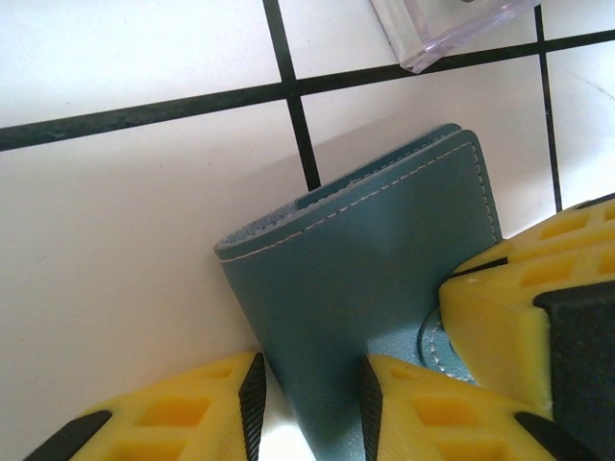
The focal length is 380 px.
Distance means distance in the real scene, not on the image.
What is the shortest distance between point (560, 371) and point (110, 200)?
0.288ft

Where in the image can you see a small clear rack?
[452,29]

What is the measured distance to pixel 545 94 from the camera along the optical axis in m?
0.136

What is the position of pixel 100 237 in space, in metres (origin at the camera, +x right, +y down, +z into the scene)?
(-0.042, 0.001, 0.077)

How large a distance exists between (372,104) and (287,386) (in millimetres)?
76

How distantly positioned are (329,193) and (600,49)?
0.445 ft

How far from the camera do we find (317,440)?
0.092 metres

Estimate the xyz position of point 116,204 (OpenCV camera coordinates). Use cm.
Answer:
(-3.9, -0.6, 7.8)

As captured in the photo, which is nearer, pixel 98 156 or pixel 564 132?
pixel 98 156

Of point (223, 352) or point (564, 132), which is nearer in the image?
point (223, 352)

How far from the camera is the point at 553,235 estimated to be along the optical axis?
9.0cm

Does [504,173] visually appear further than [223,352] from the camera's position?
Yes

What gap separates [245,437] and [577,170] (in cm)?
15.3

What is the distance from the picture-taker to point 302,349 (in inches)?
3.33

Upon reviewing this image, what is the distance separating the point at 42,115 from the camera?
0.071 metres

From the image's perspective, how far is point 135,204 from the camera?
0.080 metres

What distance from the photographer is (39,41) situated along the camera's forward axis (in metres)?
0.070

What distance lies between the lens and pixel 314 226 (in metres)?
0.081
